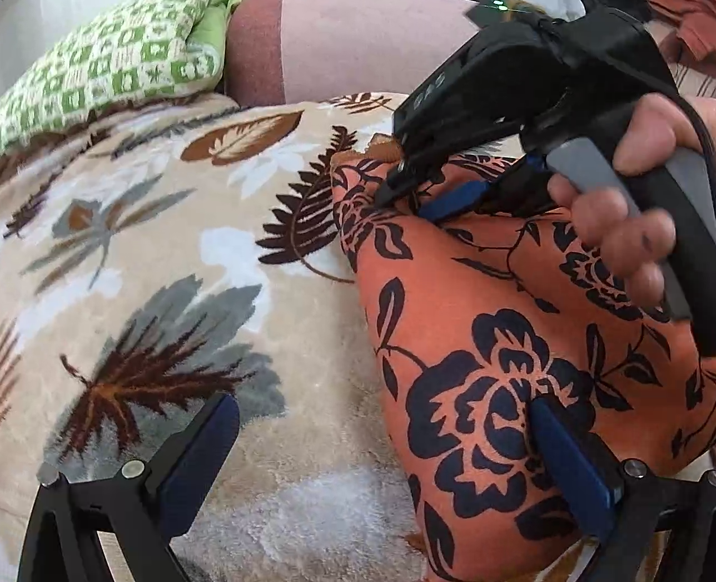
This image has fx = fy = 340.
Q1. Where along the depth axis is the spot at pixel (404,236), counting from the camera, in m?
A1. Estimated at 0.154 m.

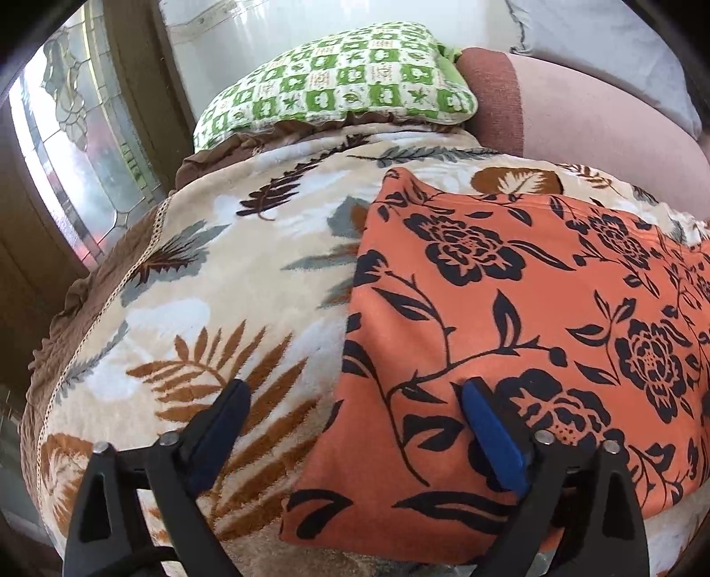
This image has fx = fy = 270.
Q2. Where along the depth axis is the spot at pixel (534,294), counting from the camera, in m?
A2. Estimated at 0.126 m.

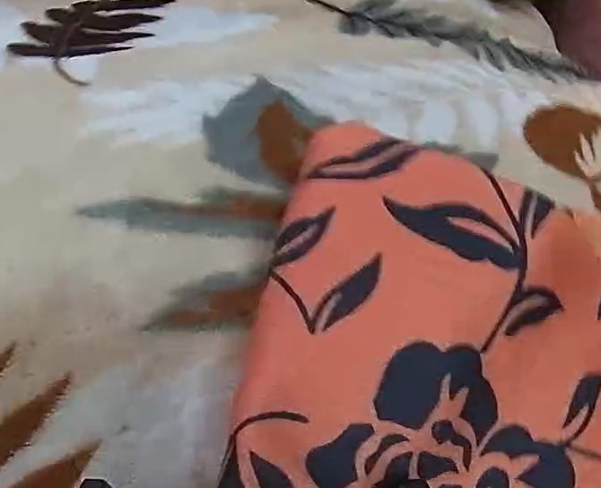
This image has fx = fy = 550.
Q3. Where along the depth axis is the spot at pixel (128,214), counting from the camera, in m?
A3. Estimated at 0.175 m.

